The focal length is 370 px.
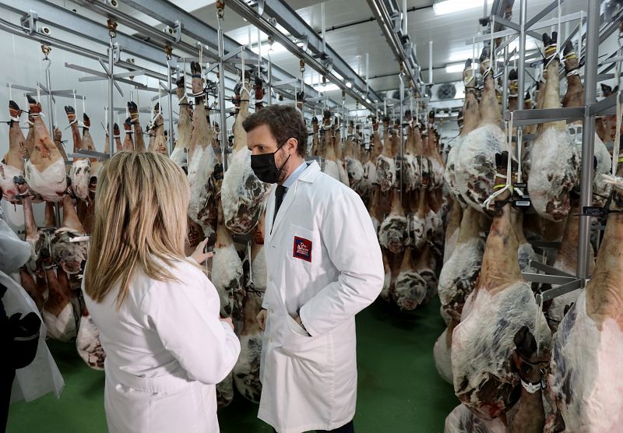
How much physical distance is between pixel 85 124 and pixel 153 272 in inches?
130

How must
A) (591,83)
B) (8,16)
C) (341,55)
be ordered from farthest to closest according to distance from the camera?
1. (341,55)
2. (8,16)
3. (591,83)

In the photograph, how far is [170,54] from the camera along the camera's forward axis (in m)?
2.92

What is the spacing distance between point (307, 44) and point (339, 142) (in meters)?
1.27

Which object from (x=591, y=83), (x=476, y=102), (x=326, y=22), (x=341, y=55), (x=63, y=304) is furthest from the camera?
(x=341, y=55)

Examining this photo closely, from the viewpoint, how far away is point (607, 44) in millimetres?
5941

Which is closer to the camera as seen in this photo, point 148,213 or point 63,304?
point 148,213

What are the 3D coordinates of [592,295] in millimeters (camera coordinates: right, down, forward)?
(1003, 282, 1316)

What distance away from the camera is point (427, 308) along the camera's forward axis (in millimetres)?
4863

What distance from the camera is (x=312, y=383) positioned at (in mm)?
1752

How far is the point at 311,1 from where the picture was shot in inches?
131

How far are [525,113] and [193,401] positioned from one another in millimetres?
1870

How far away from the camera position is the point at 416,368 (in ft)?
11.1

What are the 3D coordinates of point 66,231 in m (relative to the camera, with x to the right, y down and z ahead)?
(-2.03, 0.13, 3.06)

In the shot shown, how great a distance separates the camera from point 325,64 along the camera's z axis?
3.63 meters

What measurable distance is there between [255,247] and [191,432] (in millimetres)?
1587

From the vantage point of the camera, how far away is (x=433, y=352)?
140 inches

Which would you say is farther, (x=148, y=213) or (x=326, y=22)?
(x=326, y=22)

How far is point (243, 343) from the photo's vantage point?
2697 mm

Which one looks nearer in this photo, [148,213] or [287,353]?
[148,213]

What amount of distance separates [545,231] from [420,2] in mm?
3783

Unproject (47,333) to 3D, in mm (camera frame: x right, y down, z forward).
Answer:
(-2516, 1119, 3516)

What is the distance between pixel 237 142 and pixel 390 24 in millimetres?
1510
